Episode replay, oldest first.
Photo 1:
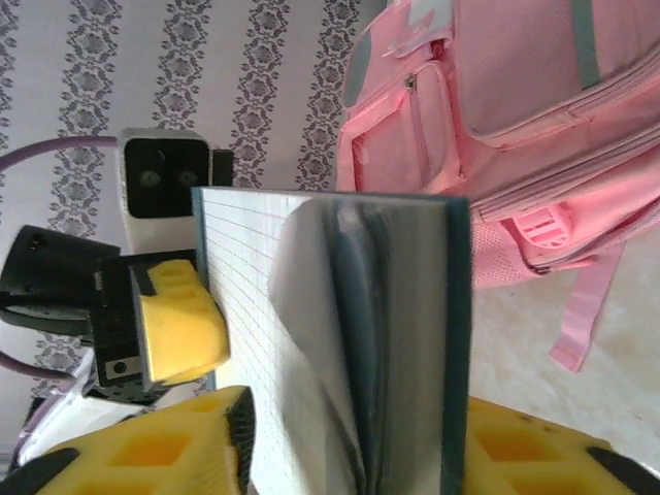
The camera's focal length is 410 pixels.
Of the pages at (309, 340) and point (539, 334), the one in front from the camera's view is the pages at (309, 340).
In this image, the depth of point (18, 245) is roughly 238 millimetres.
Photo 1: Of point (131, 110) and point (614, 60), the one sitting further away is point (131, 110).
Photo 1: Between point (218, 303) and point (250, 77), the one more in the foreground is point (218, 303).
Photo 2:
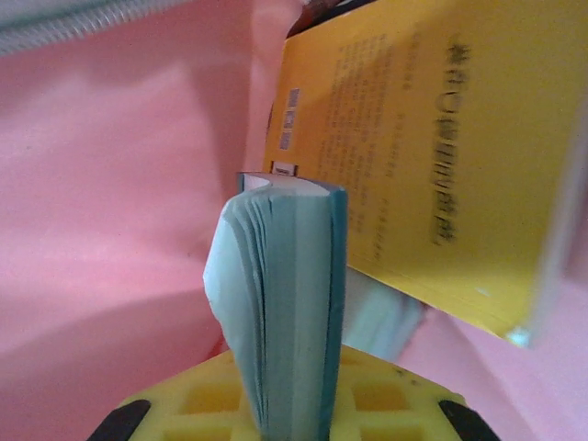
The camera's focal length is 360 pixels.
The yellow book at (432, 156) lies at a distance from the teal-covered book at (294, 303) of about 125 millimetres.
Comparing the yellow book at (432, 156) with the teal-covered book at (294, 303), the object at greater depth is the yellow book.
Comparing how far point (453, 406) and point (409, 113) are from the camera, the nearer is point (453, 406).
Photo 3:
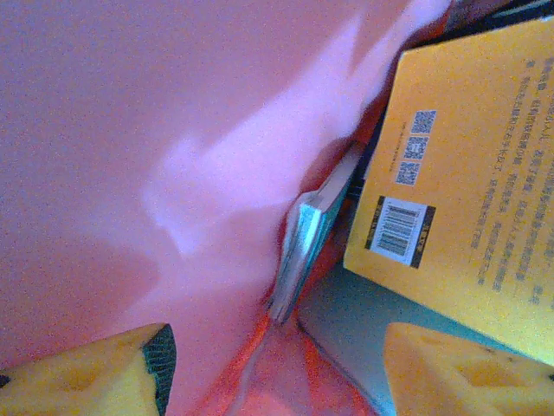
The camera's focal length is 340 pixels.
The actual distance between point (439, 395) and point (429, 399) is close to 5 millimetres.
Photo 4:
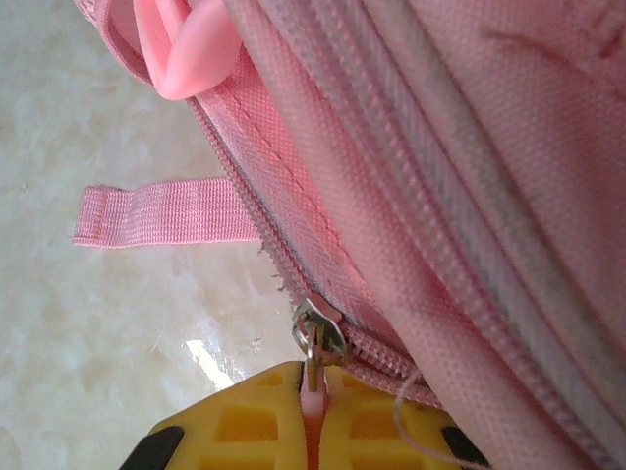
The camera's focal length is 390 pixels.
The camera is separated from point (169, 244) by 155 millimetres.
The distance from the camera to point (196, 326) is 143 millimetres.
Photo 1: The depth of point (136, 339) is 208 millimetres.
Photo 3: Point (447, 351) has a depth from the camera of 73 millimetres.
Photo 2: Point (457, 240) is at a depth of 148 millimetres.
